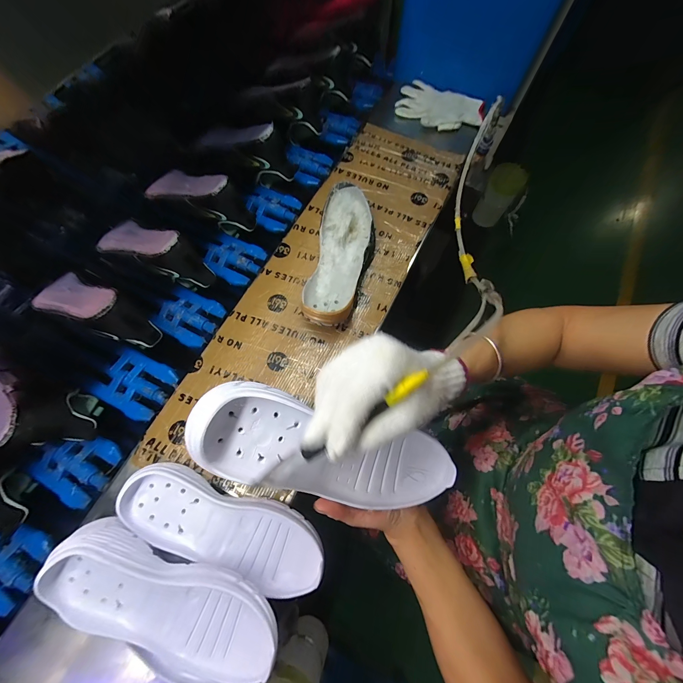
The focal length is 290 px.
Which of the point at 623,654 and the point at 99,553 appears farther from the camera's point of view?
the point at 99,553

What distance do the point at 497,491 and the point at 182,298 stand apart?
58.1 centimetres

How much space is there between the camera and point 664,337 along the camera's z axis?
240mm

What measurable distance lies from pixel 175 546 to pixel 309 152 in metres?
0.763

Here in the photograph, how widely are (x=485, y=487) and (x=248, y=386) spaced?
0.315 meters

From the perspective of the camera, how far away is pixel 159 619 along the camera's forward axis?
32.9cm

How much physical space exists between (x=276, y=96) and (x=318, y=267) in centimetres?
40.6

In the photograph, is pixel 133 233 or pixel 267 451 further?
pixel 133 233

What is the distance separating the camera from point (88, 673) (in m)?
0.346

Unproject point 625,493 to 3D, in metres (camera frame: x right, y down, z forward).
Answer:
(0.177, 0.094, 0.182)

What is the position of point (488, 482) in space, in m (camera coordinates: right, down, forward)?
(0.182, 0.176, 0.365)

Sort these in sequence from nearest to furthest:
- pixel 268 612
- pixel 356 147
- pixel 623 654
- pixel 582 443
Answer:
pixel 623 654 → pixel 582 443 → pixel 268 612 → pixel 356 147

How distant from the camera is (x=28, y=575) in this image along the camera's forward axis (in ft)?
1.300

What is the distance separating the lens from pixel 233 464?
0.853 ft

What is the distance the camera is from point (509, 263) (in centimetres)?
133.3

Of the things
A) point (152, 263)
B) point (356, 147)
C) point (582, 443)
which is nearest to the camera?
point (582, 443)

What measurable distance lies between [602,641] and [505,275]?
1.403 meters

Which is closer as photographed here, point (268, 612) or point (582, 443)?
point (582, 443)

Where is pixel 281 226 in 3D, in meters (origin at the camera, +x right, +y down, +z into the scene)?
(-0.124, -0.236, 0.604)

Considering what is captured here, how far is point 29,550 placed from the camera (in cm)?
41.0

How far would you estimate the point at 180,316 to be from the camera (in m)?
0.525

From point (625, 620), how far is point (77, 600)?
1.590 feet

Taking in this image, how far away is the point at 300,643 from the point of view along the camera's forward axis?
399 millimetres
